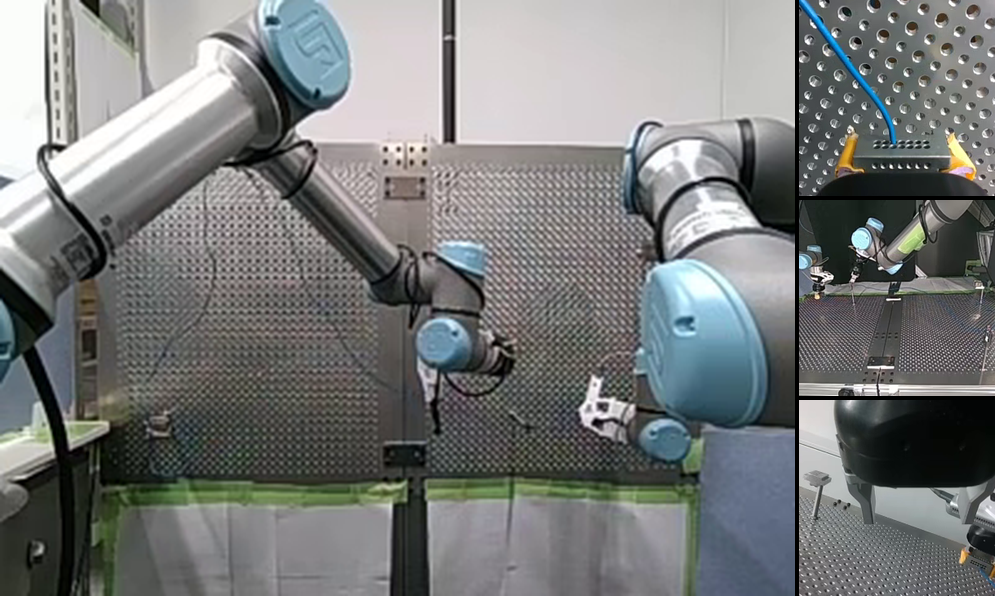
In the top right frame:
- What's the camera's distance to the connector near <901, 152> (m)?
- 0.11 m
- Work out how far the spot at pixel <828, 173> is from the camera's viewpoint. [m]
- 0.25 m
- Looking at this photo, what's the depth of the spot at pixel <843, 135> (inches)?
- 9 in
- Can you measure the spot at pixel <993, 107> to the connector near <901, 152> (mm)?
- 121 mm
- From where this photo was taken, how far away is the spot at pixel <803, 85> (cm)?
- 20 cm
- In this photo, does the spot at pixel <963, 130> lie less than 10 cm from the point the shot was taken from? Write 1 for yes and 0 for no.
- 0
